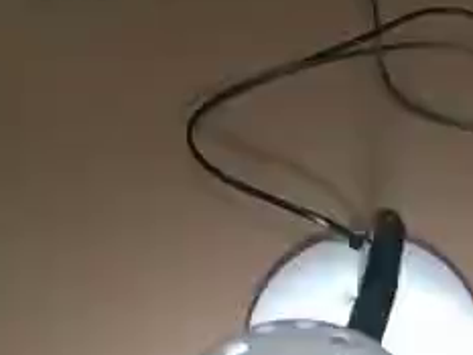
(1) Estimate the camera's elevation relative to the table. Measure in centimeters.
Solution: 47.2
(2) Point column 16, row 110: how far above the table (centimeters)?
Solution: 0.0
